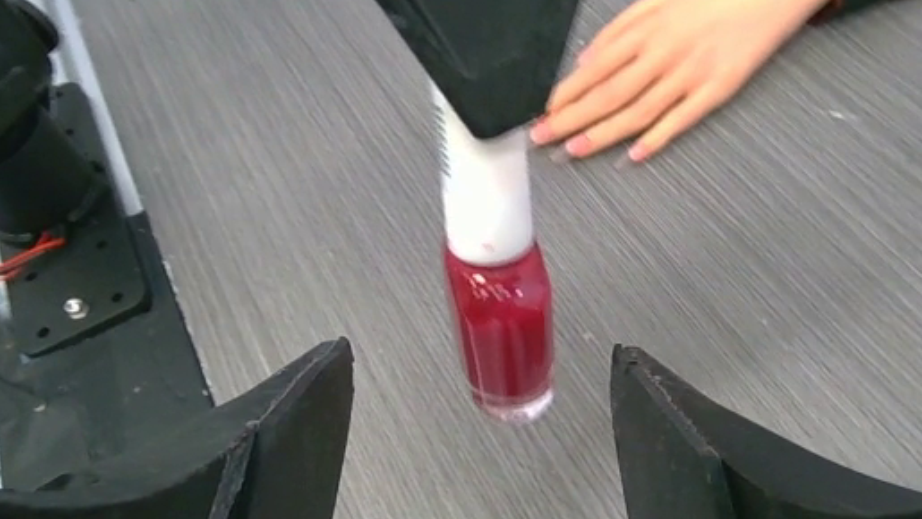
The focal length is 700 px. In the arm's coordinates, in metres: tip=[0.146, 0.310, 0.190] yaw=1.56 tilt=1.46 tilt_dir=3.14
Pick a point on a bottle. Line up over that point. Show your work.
Bottle: at (493, 258)
Spot straight below the gripper: (476, 364)
Gap right in the image ≈ 0.007 m
Gap up in the image ≈ 0.006 m
Image right, in the arm's axes = (cos(yaw), sin(yaw)) = (cos(1.56), sin(1.56)) = (0.011, 1.000)
Image up, in the arm's axes = (-sin(yaw), cos(yaw)) = (-1.000, 0.011)
Move = gap right · image right + gap up · image up = 0.007 · (0.011, 1.000) + 0.006 · (-1.000, 0.011) = (-0.006, 0.007) m
New position = tip + move = (0.146, 0.310) + (-0.006, 0.007) = (0.140, 0.317) m
Length of the move = √((-0.006)² + 0.007²) = 0.009 m
Lined up before the move (within 0.02 m)? 0.009 < 0.02, so yes
